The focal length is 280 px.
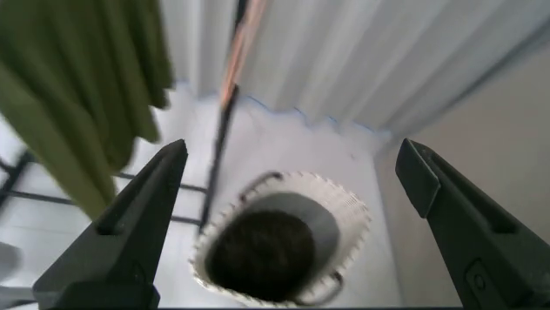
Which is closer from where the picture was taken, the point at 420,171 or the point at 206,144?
the point at 420,171

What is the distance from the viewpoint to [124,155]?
2.297 ft

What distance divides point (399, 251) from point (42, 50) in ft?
4.634

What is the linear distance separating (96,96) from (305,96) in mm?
1113

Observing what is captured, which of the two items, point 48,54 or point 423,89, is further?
point 423,89

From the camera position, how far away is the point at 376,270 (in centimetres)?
127.3

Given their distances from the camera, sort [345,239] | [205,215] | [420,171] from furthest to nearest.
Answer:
[205,215] > [345,239] > [420,171]

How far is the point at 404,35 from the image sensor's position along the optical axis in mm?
1068

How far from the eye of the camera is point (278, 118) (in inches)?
61.09

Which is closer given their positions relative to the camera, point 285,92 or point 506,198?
point 506,198

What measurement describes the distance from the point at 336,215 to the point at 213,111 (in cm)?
83.1

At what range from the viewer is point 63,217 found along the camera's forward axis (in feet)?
3.412

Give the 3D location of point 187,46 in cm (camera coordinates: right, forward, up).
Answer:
(-39.8, 126.8, 49.3)

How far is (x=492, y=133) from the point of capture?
1.016 meters

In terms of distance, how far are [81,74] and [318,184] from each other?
667 millimetres

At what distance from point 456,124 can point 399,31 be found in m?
0.449

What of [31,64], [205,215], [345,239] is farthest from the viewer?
[205,215]

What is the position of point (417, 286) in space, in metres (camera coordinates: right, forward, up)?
(0.595, 1.175, -0.548)

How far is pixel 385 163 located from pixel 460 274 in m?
1.458

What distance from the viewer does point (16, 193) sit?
102.6 cm

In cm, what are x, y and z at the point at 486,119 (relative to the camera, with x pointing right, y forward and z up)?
(78.8, 104.7, 13.1)

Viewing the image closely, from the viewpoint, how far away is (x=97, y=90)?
52.3cm

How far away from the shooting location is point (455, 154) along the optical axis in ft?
3.724
